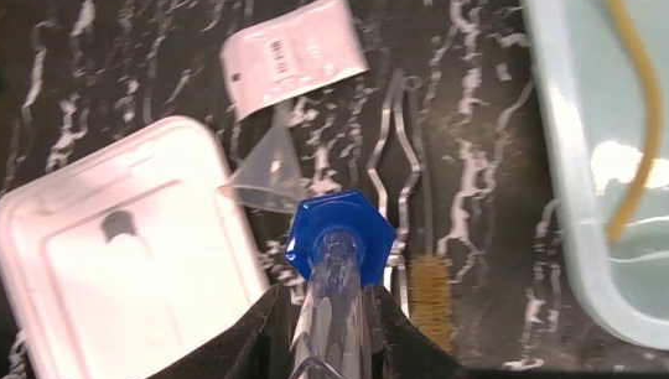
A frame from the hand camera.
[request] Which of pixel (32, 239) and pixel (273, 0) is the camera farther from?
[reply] pixel (32, 239)
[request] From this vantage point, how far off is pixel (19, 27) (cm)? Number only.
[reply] 45.1
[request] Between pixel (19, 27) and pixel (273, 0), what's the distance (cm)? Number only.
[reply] 22.3
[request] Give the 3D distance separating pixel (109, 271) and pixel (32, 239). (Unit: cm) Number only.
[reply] 7.5
